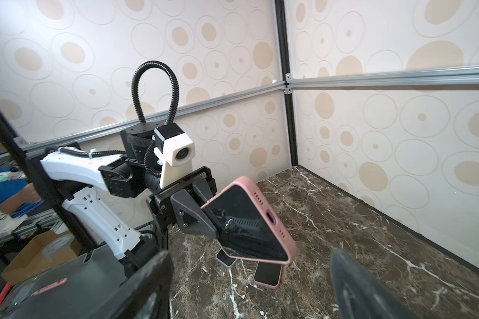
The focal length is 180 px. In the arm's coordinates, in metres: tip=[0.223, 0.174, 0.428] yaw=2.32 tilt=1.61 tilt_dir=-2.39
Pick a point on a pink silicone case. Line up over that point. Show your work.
Pink silicone case: at (243, 182)
Spot straight below the gripper: below the picture
Error right in the picture ≈ -0.003 m
Error up in the picture ≈ 0.053 m
Picture right, in the arm's axes = (cos(yaw), sin(yaw)) = (cos(2.32), sin(2.32)) = (-0.681, 0.732)
Picture up, in the arm's axes = (-sin(yaw), cos(yaw)) = (-0.732, -0.681)
Move = error right * picture right + error up * picture up = -0.003 * (-0.681, 0.732) + 0.053 * (-0.732, -0.681) = (-0.037, -0.038) m
New position = tip + move = (0.223, 0.174) + (-0.037, -0.038) = (0.186, 0.136) m
Distance to move = sqrt((-0.037)^2 + (-0.038)^2) = 0.053 m
Lined up already (within 0.02 m)? 0.053 >= 0.02, so no
